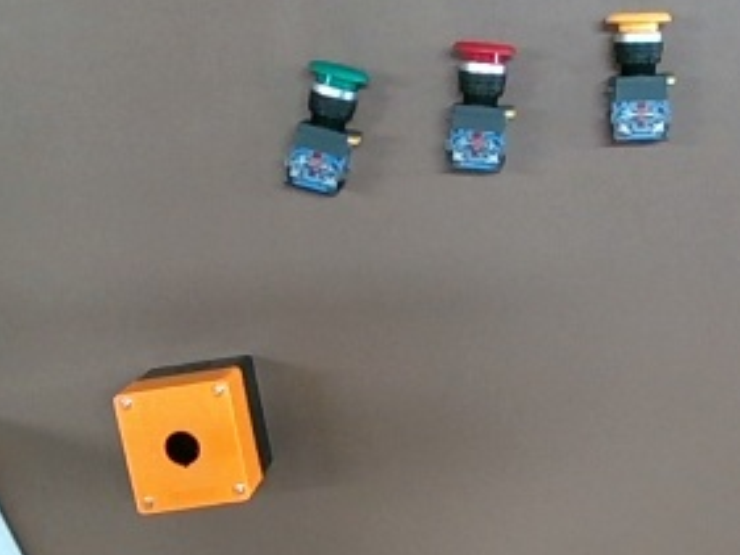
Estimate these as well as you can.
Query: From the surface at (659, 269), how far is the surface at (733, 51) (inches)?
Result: 5.7 inches
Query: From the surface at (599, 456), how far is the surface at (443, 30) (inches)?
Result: 11.7 inches
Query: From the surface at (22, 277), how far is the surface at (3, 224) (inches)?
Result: 1.4 inches
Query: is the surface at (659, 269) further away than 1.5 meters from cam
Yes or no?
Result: no
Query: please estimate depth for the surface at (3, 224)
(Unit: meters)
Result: 0.698 meters
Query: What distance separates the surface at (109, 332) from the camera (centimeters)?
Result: 70.2 centimeters
